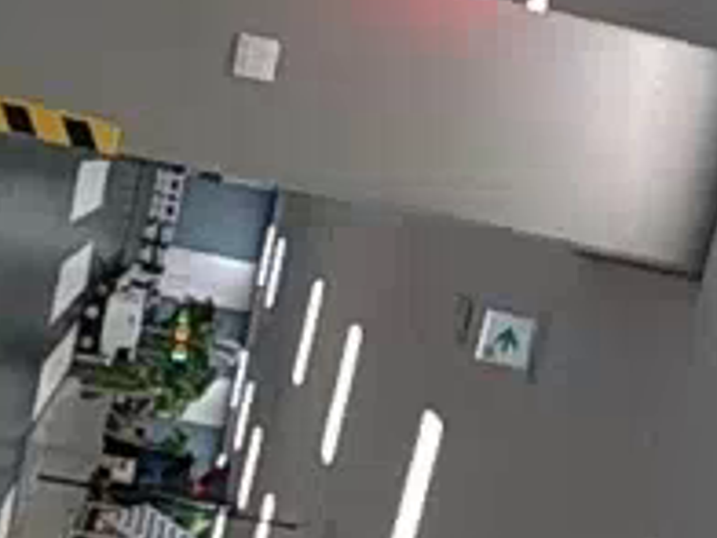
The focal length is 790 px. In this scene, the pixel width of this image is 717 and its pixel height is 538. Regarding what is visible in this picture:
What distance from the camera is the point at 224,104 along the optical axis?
7.718 feet

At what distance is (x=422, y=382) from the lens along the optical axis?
16.924 feet

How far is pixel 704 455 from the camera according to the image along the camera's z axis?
252.0cm

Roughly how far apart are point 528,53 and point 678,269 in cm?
83.9

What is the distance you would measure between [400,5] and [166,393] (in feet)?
26.072

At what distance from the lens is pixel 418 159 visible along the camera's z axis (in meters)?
2.482

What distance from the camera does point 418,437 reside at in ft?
16.585

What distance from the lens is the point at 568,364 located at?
3.404m

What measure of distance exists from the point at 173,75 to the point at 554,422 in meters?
2.136

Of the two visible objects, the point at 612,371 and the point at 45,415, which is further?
the point at 45,415

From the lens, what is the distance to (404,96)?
2.452 m

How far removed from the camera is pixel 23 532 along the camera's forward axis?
23.910 ft

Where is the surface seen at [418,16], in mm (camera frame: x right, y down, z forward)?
(173, -765, 2434)

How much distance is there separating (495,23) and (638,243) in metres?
0.820

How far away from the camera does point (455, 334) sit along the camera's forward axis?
15.519 feet

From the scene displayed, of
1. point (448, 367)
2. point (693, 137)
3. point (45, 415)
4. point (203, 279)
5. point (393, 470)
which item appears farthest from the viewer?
point (203, 279)

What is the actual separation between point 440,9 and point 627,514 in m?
1.777

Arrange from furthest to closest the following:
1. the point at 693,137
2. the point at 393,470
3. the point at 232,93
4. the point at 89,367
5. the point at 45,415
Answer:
the point at 89,367 → the point at 45,415 → the point at 393,470 → the point at 693,137 → the point at 232,93

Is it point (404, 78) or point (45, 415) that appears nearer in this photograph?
point (404, 78)

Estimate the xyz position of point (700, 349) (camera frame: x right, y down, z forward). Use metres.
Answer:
(1.034, 0.247, 2.624)

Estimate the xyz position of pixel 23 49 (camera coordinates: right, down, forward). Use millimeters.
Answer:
(-995, -656, 2221)

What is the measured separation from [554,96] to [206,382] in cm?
836.6

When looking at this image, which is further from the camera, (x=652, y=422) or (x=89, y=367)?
(x=89, y=367)
